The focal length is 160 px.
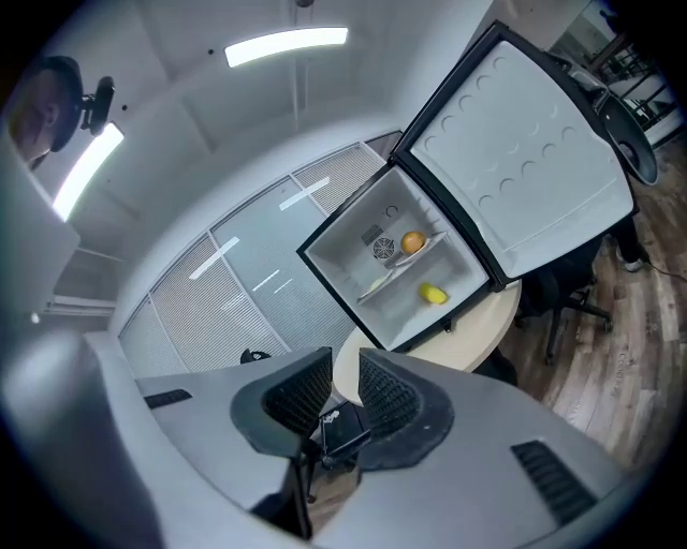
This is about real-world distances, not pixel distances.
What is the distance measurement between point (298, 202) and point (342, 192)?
500 millimetres

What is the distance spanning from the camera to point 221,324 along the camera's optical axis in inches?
49.45

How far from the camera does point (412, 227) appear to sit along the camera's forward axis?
58.0 cm

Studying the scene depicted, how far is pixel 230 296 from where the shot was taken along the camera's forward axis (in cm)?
131.7

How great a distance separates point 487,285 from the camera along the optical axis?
36.8cm

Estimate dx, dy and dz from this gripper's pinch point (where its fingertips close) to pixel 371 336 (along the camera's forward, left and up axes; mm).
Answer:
(365, -86, -141)

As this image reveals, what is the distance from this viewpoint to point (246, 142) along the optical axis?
1.63 metres

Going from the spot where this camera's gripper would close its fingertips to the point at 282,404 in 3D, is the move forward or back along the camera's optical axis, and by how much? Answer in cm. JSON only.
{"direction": "back", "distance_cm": 4.5}

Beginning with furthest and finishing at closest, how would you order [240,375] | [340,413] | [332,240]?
1. [340,413]
2. [332,240]
3. [240,375]

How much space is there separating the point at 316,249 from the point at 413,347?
439 millimetres

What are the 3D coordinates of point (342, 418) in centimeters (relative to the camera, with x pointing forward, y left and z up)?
(104.3, 2.4, -117.9)

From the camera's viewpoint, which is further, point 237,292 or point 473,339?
point 237,292

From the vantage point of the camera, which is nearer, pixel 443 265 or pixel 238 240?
pixel 443 265

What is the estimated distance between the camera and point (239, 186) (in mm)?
1543

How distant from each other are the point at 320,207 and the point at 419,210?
52.76 inches

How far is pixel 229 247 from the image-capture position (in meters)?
1.41

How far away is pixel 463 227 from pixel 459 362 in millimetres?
310

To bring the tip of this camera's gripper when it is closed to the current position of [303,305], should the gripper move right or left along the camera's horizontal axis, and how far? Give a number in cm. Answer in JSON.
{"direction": "left", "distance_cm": 37.1}

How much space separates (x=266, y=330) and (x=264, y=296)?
0.31m

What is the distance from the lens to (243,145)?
5.302 feet

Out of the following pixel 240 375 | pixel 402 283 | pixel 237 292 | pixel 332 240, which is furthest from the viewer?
pixel 237 292

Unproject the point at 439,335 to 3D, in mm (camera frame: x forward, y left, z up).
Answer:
(417, -273, -182)

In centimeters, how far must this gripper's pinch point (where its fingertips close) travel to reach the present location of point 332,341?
138.7

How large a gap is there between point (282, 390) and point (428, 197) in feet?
1.54

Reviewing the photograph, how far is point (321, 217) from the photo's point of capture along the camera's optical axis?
5.275ft

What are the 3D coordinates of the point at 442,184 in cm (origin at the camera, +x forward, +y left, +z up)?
(31.0, -22.1, 20.1)

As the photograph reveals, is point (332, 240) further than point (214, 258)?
No
